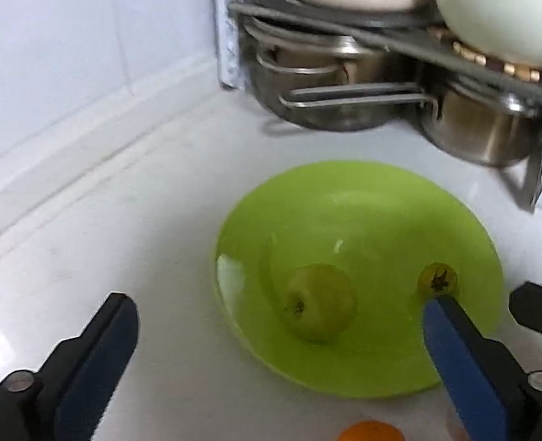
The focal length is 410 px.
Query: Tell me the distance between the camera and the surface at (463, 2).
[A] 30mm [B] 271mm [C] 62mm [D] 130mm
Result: [B]
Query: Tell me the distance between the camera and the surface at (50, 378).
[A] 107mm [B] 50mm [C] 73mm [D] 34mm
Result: [C]
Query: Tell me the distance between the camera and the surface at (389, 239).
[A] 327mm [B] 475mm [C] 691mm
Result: [A]
